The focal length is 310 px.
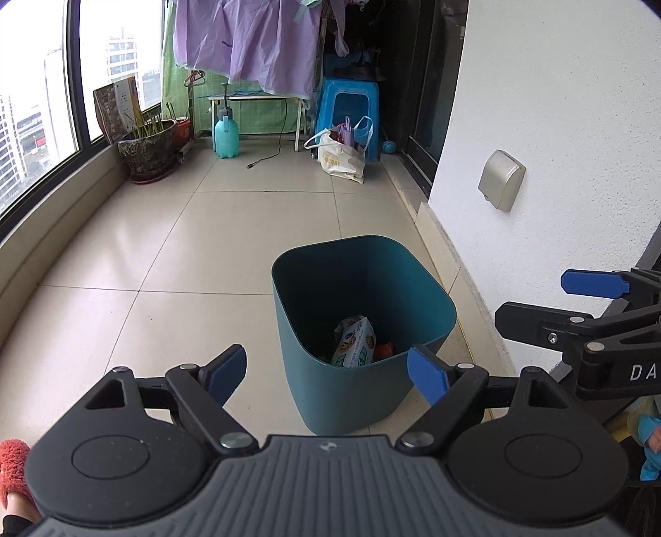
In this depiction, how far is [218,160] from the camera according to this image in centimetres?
138.2

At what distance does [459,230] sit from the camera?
2.590 ft

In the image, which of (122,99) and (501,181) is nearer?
(501,181)

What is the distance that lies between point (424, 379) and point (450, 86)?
136.9 centimetres

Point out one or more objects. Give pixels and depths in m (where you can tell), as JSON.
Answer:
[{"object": "light-blue spray bottle", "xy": [226, 134], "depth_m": 1.321}, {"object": "wrapper", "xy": [355, 341], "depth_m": 0.484}, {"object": "pale tiled floor", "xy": [198, 264], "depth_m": 0.811}, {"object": "white wall", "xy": [558, 124], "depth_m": 0.370}, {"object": "blue stool", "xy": [349, 112]}, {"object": "white bag", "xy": [341, 159], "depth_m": 1.234}]

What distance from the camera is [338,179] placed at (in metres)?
1.291

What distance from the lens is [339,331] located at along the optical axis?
54.9 centimetres

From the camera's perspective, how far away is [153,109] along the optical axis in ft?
4.588

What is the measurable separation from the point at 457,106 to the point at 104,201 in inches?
54.57

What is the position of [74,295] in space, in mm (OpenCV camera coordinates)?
(-748, 73, 658)

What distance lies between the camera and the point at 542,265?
46.4cm

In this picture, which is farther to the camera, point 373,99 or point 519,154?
point 373,99

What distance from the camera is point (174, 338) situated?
620 millimetres

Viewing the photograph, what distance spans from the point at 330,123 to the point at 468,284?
1.034 m

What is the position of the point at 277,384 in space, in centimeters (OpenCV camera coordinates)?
(-10.7, 22.4, 56.9)

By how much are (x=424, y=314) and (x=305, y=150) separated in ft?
4.289

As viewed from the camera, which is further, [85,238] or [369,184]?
[369,184]

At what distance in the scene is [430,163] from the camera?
1180mm
